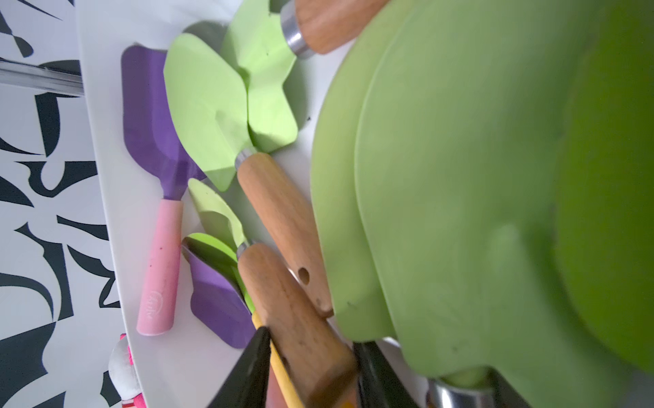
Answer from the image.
1. The surface at (282, 336) is how far from the camera? Tell me briefly.
Depth: 8.8 centimetres.
2. what depth is the surface at (119, 194) at
Answer in a sentence.
That's 18.0 centimetres.
3. I'd like to know which is nearer the camera: the surface at (184, 27) or the surface at (187, 174). Tell me briefly.
The surface at (184, 27), it seems.
4. Between the surface at (282, 336) and the surface at (119, 194), what's the distance? Tell me briefly.
Approximately 17.7 centimetres.
5. Could you estimate how far the surface at (104, 374) is from the camera? Tell me briefly.
Estimated at 57.4 centimetres.
6. What's the 3D distance the surface at (184, 27) to the surface at (168, 299)? Tell me briefly.
approx 18.2 centimetres
7. The surface at (240, 235) is how far from the camera? Tell me briefly.
Close to 13.7 centimetres.
